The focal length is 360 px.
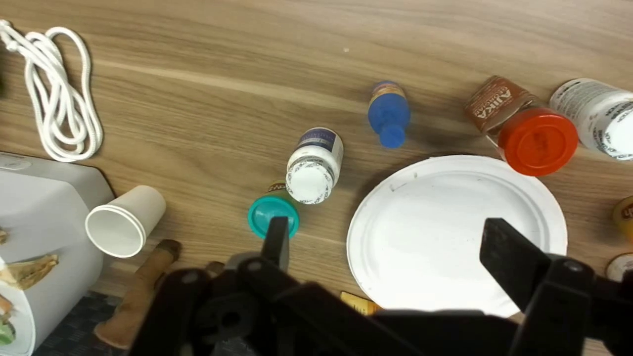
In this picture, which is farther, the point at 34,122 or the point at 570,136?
the point at 34,122

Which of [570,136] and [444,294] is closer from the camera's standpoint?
[570,136]

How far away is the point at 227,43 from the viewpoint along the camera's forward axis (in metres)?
0.339

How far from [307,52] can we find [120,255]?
0.938 feet

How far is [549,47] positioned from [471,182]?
134mm

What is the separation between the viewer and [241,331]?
11.5 cm

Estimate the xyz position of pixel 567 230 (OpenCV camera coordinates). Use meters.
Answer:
(0.257, 0.052, 0.374)

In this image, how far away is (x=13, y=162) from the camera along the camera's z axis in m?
0.402

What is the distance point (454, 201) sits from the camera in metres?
0.375

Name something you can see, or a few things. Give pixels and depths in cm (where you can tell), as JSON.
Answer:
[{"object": "white plate", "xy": [435, 237], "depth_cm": 39.7}, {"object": "teal-lidded tub", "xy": [267, 210]}, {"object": "paper cup", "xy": [126, 220], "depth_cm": 38.2}]

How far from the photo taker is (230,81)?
354mm

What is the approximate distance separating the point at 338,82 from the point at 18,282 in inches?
12.80

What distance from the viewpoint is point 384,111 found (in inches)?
10.57

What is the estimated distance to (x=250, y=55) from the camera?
1.117ft

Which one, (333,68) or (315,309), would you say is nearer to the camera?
(315,309)

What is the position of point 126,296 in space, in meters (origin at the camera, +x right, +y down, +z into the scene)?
(-0.204, 0.124, 0.387)

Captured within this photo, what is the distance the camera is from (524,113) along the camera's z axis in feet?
0.783

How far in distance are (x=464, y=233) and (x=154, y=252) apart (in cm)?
35.5
